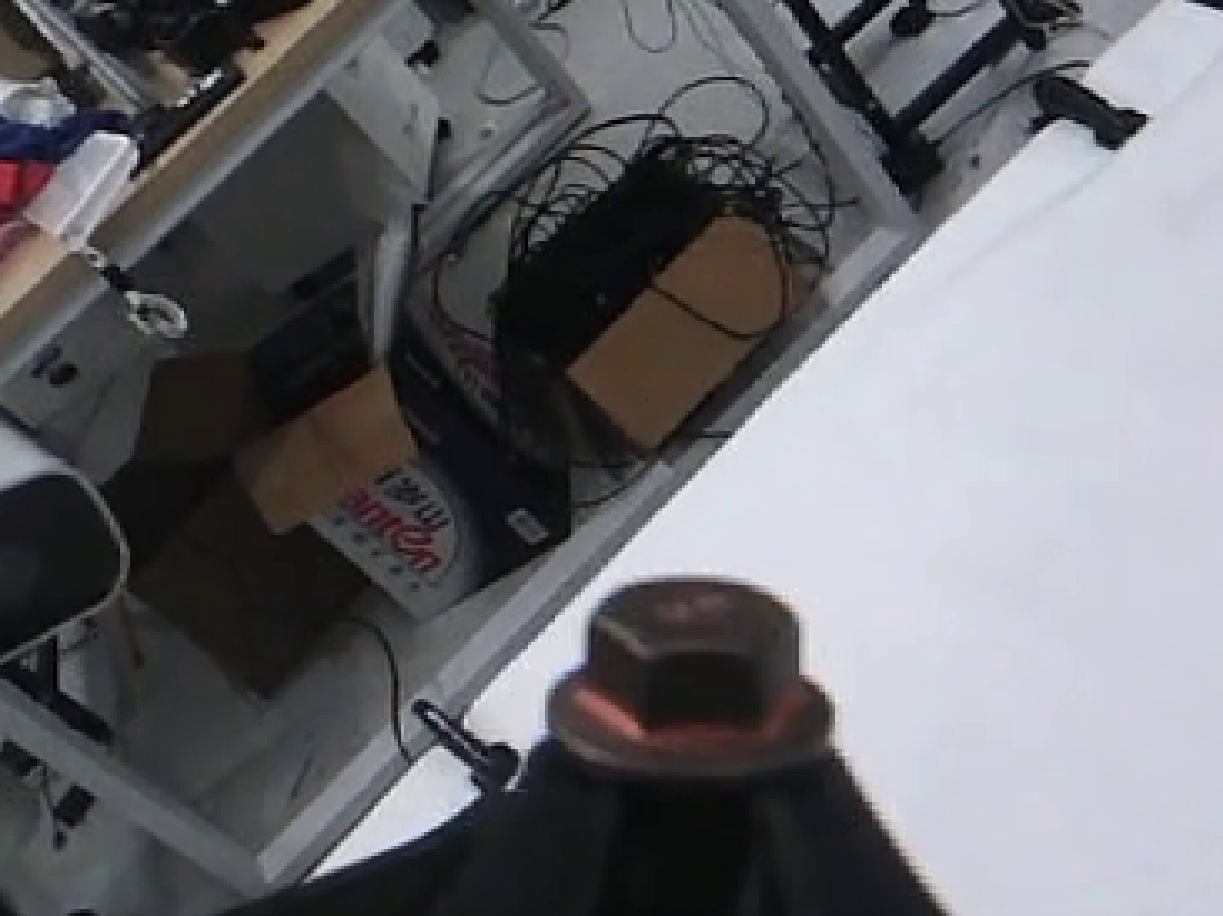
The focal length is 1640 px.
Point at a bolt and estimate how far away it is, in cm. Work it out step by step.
Location: (686, 690)
Endpoints: (566, 680), (806, 680)
Span in pixels = 806 - 566 = 240 px
True span ≈ 1.8 cm
Depth = focal length * true span / span in pixels = 1640 * 1.8 / 240 = 12.3 cm
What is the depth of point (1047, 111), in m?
0.796
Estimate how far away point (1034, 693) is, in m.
0.572
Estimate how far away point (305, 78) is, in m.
1.691
